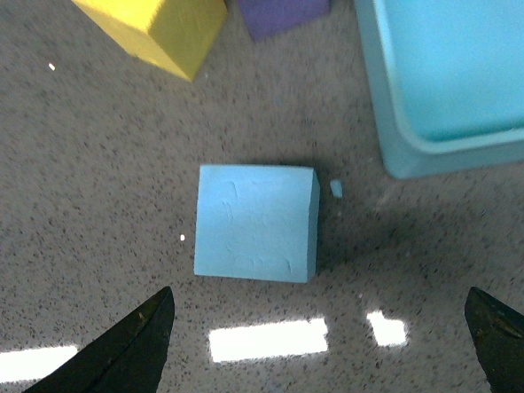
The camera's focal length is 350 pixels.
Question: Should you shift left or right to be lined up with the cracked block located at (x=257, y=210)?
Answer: Hmm, left.

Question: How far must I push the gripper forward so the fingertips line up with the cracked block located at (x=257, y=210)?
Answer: Approximately 0.084 m.

